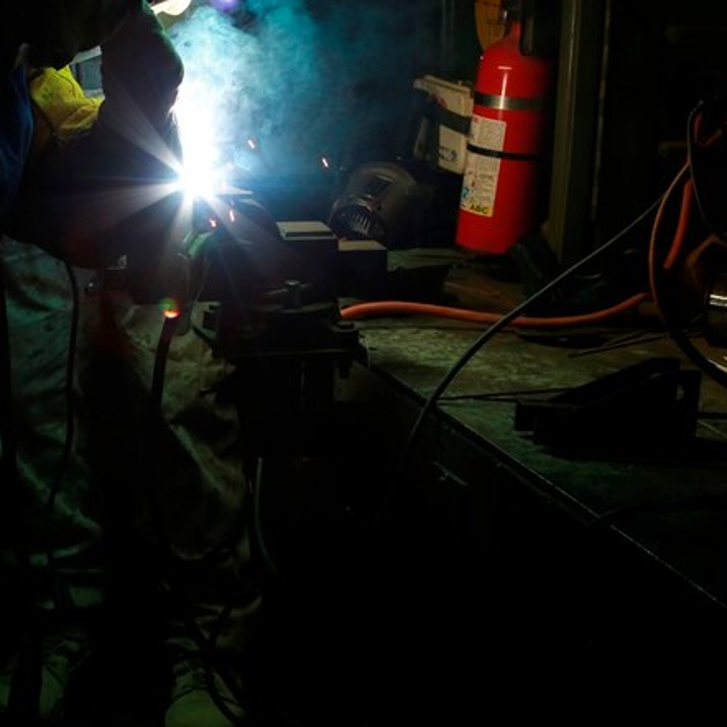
Input: Estimate the actual length of the metal piece near x=619, y=408. (Unit: m)
Output: About 0.3m.
Input: Tell me if the orange cable near x=484, y=316 is wider than 0.0075m. (yes/no)
Output: yes
Input: What's the z-distance of the metal piece near x=619, y=408 from the camera (m)?
Output: I'd say 2.3m.
Input: From where the camera stands, is the welding glove near x=112, y=158 or the orange cable near x=484, y=316 closer?
Output: Pretty sure it's the welding glove.
